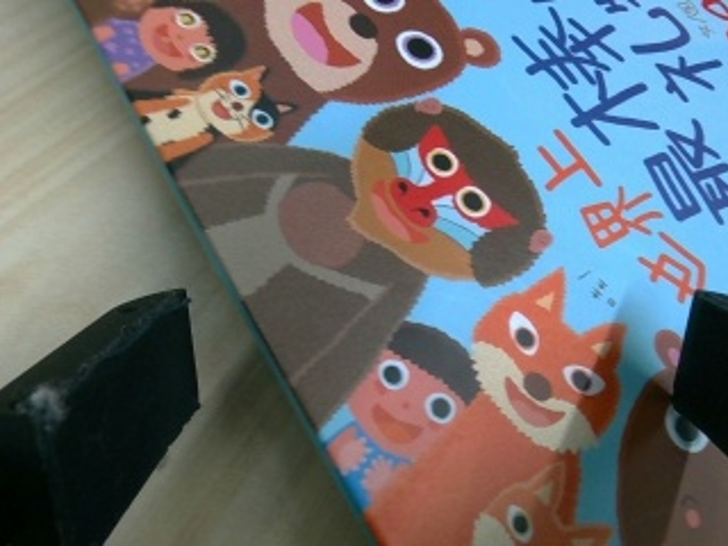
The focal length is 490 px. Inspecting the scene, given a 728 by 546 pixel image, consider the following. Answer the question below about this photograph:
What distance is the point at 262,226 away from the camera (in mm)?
82

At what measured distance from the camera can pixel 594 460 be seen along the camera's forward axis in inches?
3.05

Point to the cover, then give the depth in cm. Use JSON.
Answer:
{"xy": [547, 214], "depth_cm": 9.4}

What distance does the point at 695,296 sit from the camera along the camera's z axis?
7.8cm

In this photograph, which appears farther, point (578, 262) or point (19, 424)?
point (578, 262)

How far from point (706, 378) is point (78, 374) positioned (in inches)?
3.55

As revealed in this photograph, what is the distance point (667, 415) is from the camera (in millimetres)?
82

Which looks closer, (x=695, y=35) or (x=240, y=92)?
(x=240, y=92)

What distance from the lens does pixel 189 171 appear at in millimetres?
83

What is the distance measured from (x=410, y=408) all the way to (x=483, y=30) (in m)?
0.087

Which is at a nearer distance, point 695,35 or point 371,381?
point 371,381

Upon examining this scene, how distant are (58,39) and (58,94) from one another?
0.018 meters

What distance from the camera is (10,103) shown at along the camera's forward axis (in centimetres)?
12.5

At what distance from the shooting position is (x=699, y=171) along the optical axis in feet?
0.353

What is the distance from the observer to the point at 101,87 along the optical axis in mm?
132

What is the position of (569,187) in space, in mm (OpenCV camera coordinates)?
(42, -17, 97)

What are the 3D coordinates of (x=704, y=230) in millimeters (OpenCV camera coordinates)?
(72, -9, 100)

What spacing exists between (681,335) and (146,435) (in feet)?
0.304
